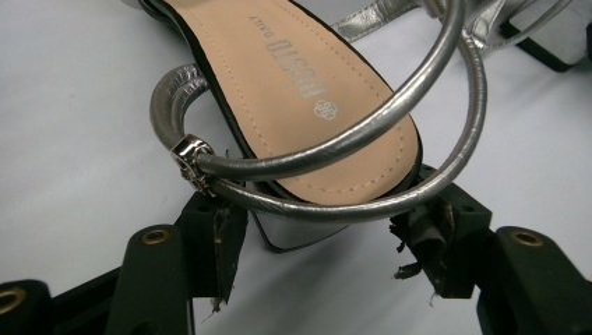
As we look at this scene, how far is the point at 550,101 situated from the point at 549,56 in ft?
0.119

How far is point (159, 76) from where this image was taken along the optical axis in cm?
15.6

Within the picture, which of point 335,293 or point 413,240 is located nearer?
point 413,240

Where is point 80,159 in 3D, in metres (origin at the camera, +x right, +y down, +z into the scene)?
(-0.095, -0.004, 0.132)

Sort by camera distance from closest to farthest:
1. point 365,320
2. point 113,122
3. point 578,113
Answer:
point 365,320, point 113,122, point 578,113

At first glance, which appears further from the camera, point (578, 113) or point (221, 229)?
point (578, 113)

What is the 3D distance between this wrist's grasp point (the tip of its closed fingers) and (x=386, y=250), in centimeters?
4.2

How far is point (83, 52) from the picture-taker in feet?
0.517

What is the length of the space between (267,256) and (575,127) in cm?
18.4

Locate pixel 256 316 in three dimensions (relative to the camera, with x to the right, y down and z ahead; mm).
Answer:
(-15, 55, 112)

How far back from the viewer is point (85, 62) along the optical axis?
155mm

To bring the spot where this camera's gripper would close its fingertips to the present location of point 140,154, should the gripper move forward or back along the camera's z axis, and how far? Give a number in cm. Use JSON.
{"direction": "forward", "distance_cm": 2.3}

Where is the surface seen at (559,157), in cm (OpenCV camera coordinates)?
(13.9, -0.6, 15.9)

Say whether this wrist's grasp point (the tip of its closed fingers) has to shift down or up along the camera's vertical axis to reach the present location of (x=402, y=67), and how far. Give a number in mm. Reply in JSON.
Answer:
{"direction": "up", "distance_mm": 66}

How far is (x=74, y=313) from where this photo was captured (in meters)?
0.061

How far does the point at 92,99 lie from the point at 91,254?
76 mm

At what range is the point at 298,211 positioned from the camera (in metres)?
0.068

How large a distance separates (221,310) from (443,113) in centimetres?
14.5

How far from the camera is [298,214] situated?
68 millimetres

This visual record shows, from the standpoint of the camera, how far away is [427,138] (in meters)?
0.155

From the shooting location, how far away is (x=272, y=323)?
112mm

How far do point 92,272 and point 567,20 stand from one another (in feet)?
1.037

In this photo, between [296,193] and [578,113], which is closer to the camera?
[296,193]

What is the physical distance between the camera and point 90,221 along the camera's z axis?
0.399 ft

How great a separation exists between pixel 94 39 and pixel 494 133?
22.1 centimetres

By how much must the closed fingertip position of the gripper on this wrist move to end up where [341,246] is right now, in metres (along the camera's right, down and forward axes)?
(0.009, 0.025, 0.013)

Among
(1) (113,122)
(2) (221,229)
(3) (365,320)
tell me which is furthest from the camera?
(1) (113,122)
